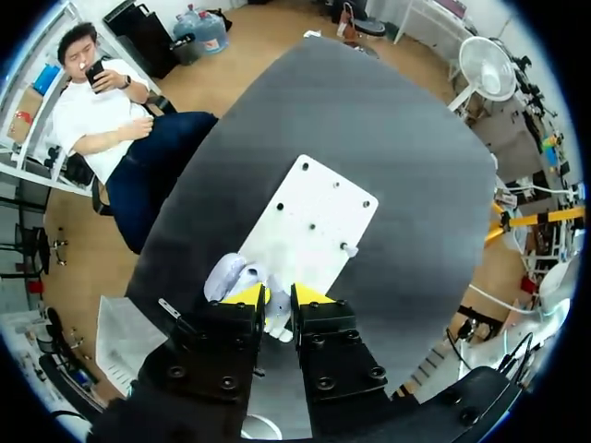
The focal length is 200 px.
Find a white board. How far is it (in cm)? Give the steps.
Pixel: (296, 239)
Edge pixels: (268, 205), (347, 255)
Size in pixels = √((347 - 268)² + (255 - 205)²) = 93 px
Physical size ≈ 15.3 cm
Depth = focal length × physical size / size in pixels = 200 × 15.3 / 93 = 32.9 cm
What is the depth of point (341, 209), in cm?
31.3
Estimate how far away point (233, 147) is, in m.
0.344
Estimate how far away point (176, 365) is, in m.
0.052
